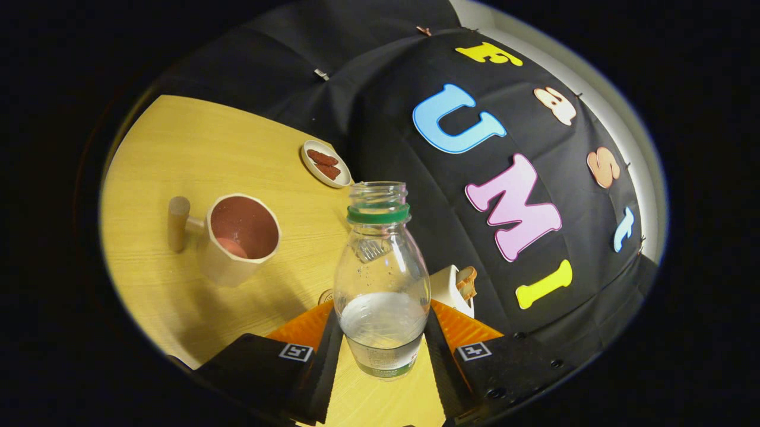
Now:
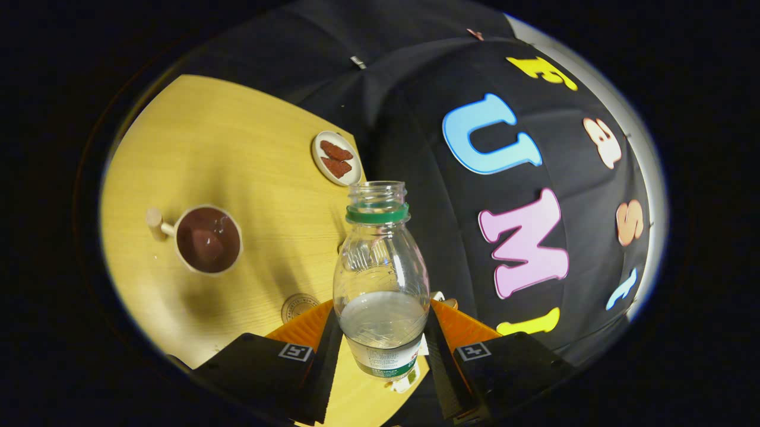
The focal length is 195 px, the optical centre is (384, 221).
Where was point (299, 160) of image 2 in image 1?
[292, 167]
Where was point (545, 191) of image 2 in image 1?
[516, 156]
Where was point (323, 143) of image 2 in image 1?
[309, 152]
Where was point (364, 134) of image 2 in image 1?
[340, 140]
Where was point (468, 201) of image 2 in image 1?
[452, 179]
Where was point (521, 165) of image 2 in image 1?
[489, 139]
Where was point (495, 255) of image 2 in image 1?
[490, 222]
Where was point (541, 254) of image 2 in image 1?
[531, 212]
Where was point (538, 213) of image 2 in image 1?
[516, 176]
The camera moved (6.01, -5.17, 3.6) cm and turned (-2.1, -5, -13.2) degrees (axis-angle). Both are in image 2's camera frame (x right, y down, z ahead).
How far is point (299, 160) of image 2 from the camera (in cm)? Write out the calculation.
In image 1: (292, 167)
Lens distortion: too large to triangulate
Depth by eye ~ 45.8 cm
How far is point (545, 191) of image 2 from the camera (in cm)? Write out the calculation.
In image 1: (516, 156)
Lens distortion: too large to triangulate
Depth by eye ~ 46.0 cm
